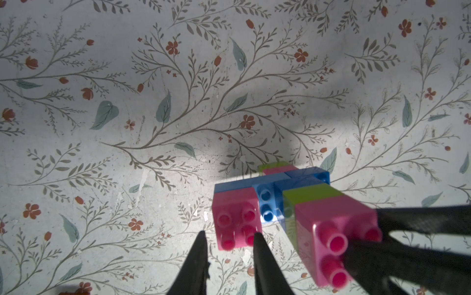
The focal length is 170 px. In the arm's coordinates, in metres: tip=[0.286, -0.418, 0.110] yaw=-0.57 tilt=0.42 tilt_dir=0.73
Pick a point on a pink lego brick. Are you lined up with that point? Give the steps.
Pink lego brick: at (236, 207)
Where the gripper would land: (233, 228)
Error right in the image ≈ 0.002 m
Error up in the image ≈ 0.013 m
Image right, in the arm's axes = (cos(yaw), sin(yaw)) = (cos(-0.57), sin(-0.57)) = (0.842, -0.540)
Image up, in the arm's axes = (-sin(yaw), cos(yaw)) = (0.540, 0.842)
Move = error right · image right + error up · image up = 0.002 · (0.842, -0.540) + 0.013 · (0.540, 0.842) = (0.009, 0.010) m
Target = tip + move = (0.286, -0.418) + (0.009, 0.010) = (0.295, -0.408) m
Distance to move = √(0.009² + 0.010²) = 0.013 m
Lined up (within 0.02 m)? 0.013 < 0.02, so yes
